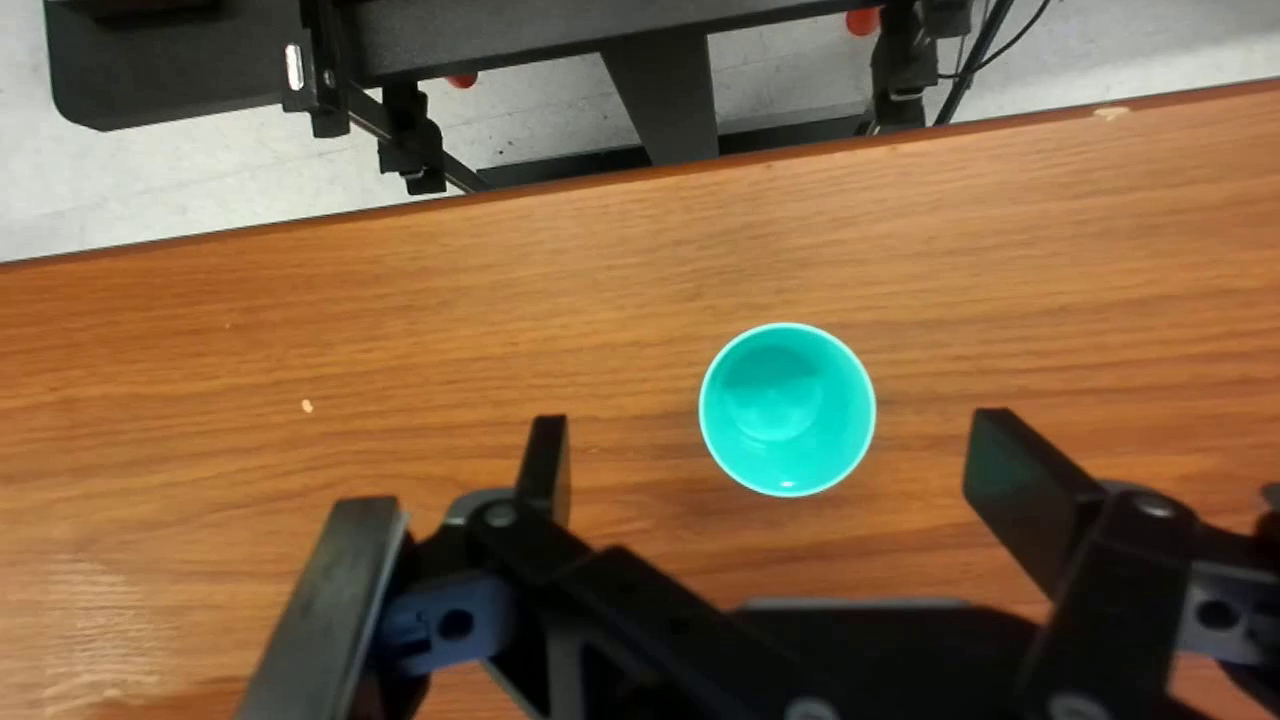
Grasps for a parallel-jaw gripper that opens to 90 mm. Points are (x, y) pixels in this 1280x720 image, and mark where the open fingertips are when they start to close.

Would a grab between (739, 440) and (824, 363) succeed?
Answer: No

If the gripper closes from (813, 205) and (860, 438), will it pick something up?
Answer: No

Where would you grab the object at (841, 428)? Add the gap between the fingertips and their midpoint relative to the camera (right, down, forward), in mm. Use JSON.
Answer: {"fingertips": [[682, 448], [886, 354]], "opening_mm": 77, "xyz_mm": [48, 14, 256]}

